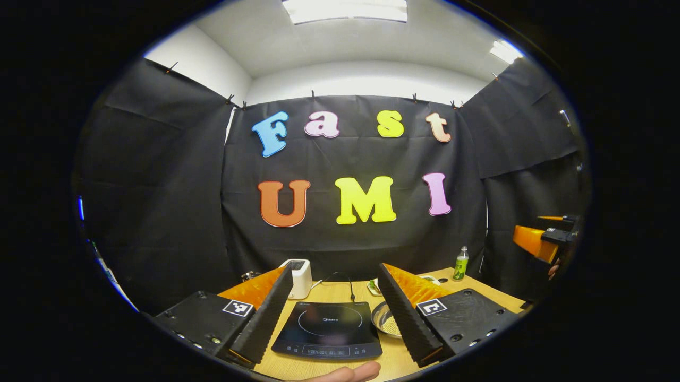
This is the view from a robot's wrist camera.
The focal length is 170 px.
How far into the scene is the white toaster near x=300, y=270, counting from the camera in cm? Answer in JSON.
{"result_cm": 60}
Find out if the green bottle near x=460, y=262 is farther than 100 centimetres from the camera
Answer in JSON.
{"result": false}
I need to know which is nearer the camera, the point at x=337, y=129 or the point at x=213, y=270. Answer in JSON.
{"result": "point at x=213, y=270"}
Camera-to-point at x=326, y=137 range in cm? Answer in JSON.
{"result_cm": 101}
What's the depth to the point at x=264, y=229 in cm? Answer in JSON.
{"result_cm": 89}
Tell me how far into the scene the point at x=476, y=148 sits, measured from the camera. Use cm. Answer in JSON.
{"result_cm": 91}
depth of the point at x=294, y=157
Use cm. Answer in JSON.
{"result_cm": 98}
